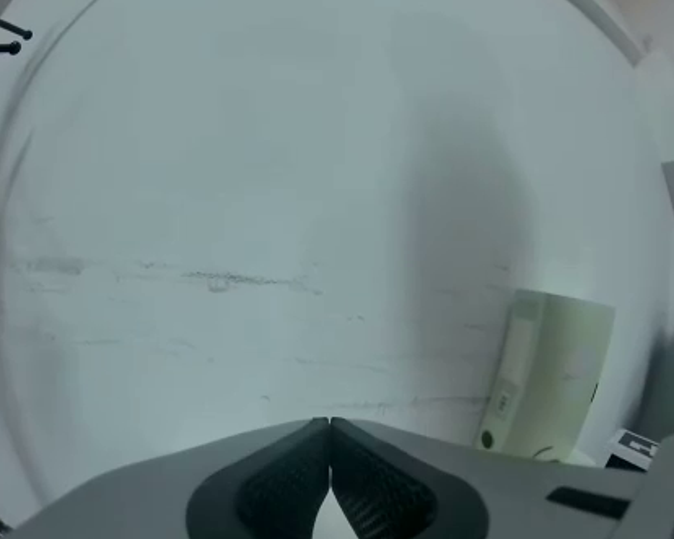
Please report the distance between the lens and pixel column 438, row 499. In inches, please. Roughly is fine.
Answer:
The depth is 2 inches.
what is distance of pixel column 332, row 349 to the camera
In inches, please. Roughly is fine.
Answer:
About 11 inches.
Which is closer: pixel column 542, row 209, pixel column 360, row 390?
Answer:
I'd say pixel column 360, row 390.
